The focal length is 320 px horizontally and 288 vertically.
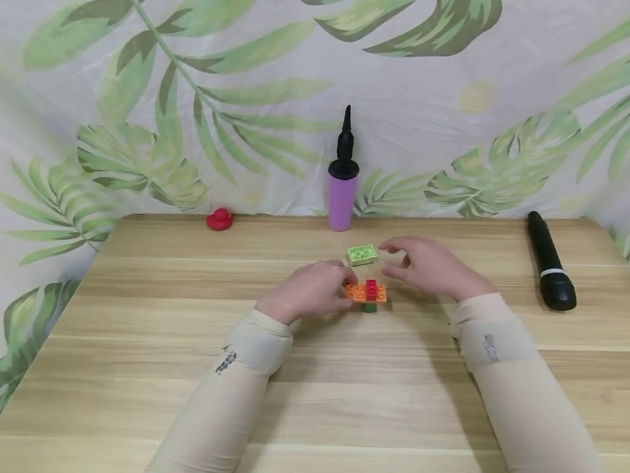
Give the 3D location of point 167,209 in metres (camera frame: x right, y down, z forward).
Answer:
(-0.310, -0.064, 0.674)

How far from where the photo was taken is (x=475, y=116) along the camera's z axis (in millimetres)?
438

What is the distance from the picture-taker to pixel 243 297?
556 millimetres

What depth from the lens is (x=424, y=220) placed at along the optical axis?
2.193 feet

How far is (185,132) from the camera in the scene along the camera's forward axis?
1.496 ft

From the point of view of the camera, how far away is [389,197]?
61.3 cm

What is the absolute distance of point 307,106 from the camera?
0.457 m

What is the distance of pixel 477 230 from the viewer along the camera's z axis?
649 millimetres

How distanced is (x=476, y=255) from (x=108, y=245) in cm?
71.5

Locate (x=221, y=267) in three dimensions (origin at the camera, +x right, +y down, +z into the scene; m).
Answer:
(-0.168, 0.062, 0.575)

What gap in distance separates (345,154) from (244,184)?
0.197 meters

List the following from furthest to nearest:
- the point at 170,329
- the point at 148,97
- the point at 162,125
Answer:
1. the point at 170,329
2. the point at 162,125
3. the point at 148,97

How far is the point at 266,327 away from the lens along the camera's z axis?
0.380m

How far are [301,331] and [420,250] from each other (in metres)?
0.233

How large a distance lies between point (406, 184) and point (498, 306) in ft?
0.924

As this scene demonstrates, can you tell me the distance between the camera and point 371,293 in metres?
0.485

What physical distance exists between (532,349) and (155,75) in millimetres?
569

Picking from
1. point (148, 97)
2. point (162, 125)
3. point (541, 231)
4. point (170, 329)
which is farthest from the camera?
point (541, 231)

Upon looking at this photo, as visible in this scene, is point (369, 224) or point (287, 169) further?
point (369, 224)

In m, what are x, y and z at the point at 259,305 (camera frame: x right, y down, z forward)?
(-0.071, 0.097, 0.406)

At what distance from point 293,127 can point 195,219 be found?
1.044 ft

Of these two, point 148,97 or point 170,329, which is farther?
point 170,329

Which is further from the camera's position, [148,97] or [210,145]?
[210,145]
